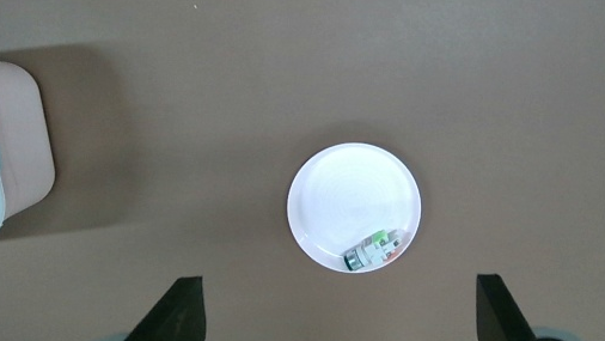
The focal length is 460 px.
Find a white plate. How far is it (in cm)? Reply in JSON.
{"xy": [355, 205], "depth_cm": 65.3}
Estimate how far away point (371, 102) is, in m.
0.642
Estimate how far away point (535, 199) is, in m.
0.660
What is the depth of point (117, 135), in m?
0.640
